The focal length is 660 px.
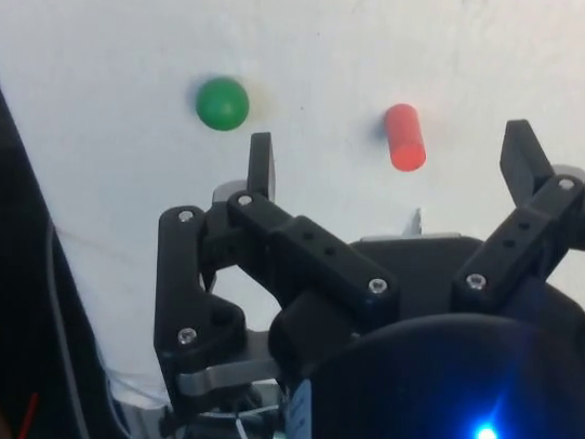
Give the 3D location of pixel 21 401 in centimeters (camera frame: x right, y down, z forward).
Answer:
(-46.1, 31.0, 113.3)

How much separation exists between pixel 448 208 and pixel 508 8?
20.8 centimetres

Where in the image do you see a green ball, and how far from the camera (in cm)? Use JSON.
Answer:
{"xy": [223, 103], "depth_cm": 53.6}

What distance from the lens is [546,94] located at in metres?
0.561

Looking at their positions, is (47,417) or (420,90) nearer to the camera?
(420,90)

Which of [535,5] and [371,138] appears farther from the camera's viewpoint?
[371,138]

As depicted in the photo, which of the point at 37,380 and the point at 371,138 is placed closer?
the point at 371,138

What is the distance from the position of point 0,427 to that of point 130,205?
57.7cm

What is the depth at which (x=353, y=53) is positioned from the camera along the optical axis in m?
0.545

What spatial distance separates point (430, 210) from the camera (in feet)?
2.155

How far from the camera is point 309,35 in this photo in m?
0.535

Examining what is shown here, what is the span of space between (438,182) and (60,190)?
37.3cm

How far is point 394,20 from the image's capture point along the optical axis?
523 millimetres

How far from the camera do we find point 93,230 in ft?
2.293

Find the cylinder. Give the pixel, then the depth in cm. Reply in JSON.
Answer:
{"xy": [403, 137], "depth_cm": 53.9}

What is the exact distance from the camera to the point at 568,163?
1.999 feet

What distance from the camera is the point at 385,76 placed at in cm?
55.7

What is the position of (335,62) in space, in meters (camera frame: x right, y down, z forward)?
(0.036, -0.131, 0.550)

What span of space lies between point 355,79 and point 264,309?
0.325 m
